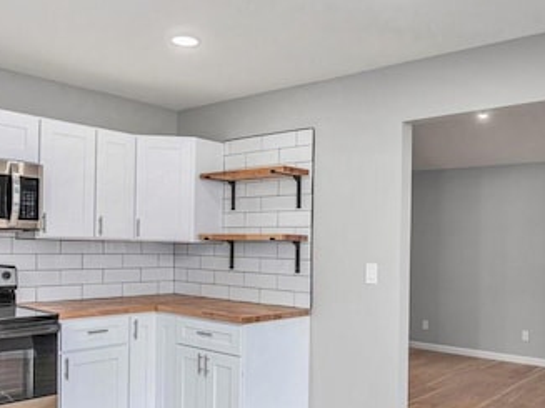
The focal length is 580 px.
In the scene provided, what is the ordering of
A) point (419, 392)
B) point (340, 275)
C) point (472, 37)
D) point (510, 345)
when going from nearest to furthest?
point (472, 37) → point (340, 275) → point (419, 392) → point (510, 345)

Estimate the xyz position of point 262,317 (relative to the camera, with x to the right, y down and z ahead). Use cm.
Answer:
(-6, 71, 360)

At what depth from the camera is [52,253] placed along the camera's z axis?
420cm

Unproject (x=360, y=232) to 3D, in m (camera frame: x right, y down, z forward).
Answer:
(0.57, 0.19, 3.72)

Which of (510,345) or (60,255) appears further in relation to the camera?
(510,345)

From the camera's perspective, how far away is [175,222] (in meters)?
4.39

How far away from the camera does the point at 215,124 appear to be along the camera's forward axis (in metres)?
4.80

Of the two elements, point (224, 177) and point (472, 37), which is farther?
point (224, 177)

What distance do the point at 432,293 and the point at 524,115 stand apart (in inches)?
132

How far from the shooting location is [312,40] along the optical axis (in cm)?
329

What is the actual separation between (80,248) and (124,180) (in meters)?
0.61

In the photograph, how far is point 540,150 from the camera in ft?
20.4

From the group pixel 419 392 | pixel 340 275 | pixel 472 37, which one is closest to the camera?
pixel 472 37

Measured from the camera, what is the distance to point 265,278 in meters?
4.23

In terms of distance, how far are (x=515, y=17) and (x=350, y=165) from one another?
1.35 m

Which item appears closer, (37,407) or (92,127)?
(37,407)

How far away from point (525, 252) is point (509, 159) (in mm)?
1151

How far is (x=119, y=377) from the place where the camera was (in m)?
3.81

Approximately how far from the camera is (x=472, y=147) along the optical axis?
246 inches

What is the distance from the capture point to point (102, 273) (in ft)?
14.7

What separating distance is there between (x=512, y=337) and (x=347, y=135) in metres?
4.39

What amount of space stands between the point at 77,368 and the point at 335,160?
2.11 metres

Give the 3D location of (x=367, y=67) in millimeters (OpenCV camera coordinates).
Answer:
(608, -853, 3726)
